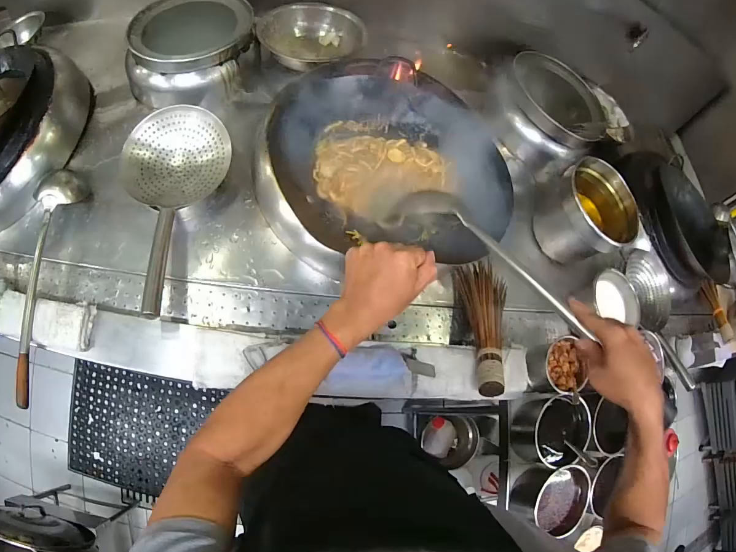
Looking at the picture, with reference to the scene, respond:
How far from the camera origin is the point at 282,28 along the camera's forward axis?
85.6cm

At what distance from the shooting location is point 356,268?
0.440 metres

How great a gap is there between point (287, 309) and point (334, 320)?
11.77 inches

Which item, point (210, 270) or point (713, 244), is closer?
point (210, 270)

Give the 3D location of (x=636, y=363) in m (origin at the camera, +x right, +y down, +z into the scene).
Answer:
(0.281, 0.097, 0.318)

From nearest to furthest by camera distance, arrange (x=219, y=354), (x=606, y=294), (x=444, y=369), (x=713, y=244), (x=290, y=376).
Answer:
(x=290, y=376) → (x=219, y=354) → (x=444, y=369) → (x=606, y=294) → (x=713, y=244)

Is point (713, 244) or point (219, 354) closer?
point (219, 354)

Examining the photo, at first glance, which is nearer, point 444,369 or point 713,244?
point 444,369

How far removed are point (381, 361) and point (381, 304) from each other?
0.714ft

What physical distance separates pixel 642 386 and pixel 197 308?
70.1cm

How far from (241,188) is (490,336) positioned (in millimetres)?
574

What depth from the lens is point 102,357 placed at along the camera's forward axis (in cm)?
54.4

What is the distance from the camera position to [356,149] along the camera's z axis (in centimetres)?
66.7

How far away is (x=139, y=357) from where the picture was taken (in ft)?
1.863

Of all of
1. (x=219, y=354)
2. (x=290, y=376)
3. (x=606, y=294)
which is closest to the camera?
(x=290, y=376)

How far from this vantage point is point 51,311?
1.667ft

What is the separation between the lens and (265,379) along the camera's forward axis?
0.379 meters

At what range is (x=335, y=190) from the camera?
63.1 cm

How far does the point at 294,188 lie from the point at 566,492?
0.774m

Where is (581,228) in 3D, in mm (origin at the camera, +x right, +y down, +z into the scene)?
(468, -98, 734)

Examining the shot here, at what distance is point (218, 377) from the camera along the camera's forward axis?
577mm

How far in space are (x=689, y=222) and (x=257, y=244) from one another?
1.301m

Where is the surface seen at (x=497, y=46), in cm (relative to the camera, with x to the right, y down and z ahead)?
(43.2, -74.9, 103.4)
